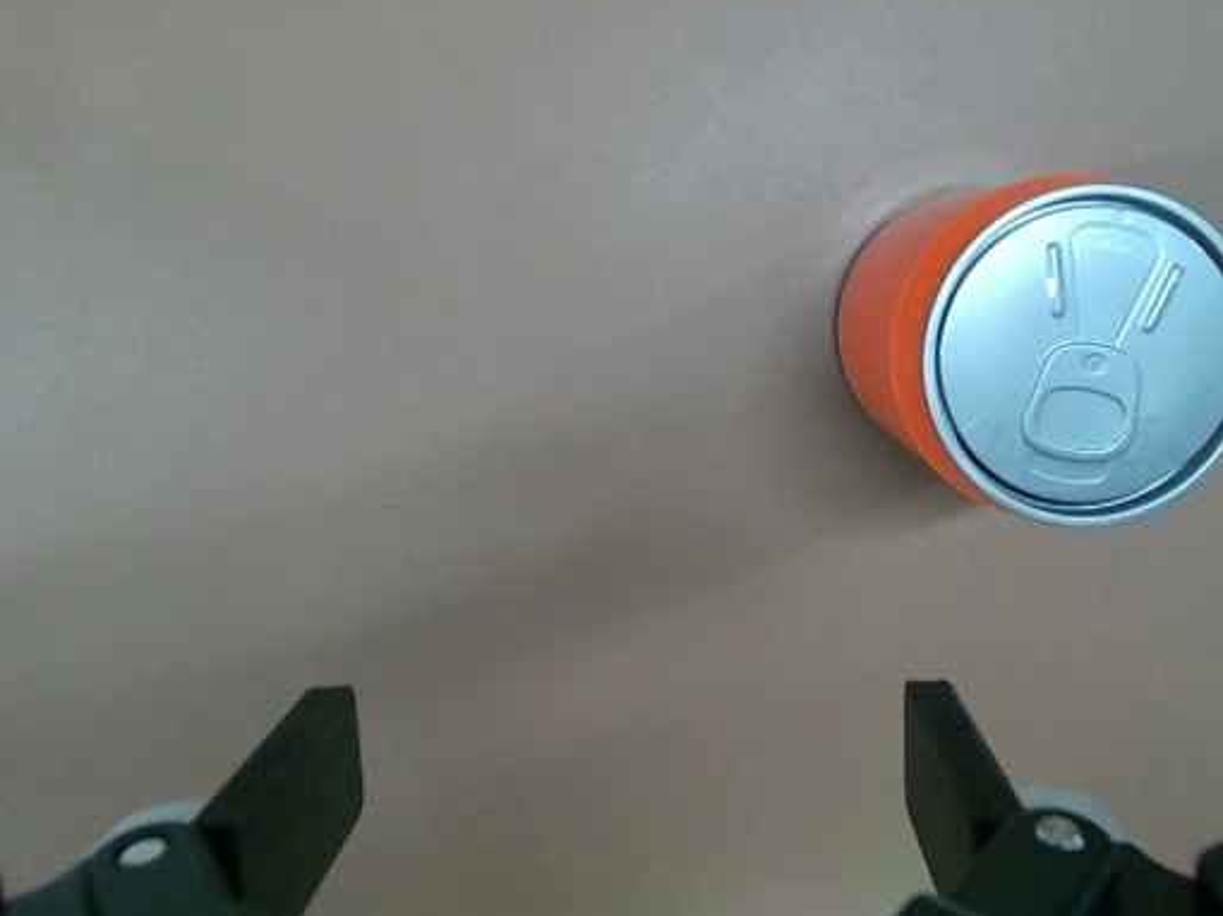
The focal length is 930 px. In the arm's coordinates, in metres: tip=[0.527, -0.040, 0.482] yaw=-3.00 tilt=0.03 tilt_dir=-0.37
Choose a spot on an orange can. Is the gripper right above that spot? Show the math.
Orange can: at (1053, 332)
Spot straight below the gripper: (688, 372)
Offset right in the image ≈ 0.182 m
Offset up in the image ≈ 0.041 m
Image right, in the arm's axes = (cos(yaw), sin(yaw)) = (cos(-3.00), sin(-3.00)) = (-0.990, -0.141)
Image up, in the arm's axes = (-sin(yaw), cos(yaw)) = (0.141, -0.990)
Move = offset right · image right + offset up · image up = 0.182 · (-0.990, -0.141) + 0.041 · (0.141, -0.990) = (-0.174, -0.066) m
Goal = tip + move = (0.527, -0.040) + (-0.174, -0.066) = (0.353, -0.106) m
Distance to move = √((-0.174)² + (-0.066)²) = 0.186 m
Lined up (within 0.02 m)? 0.186 ≥ 0.02, so no
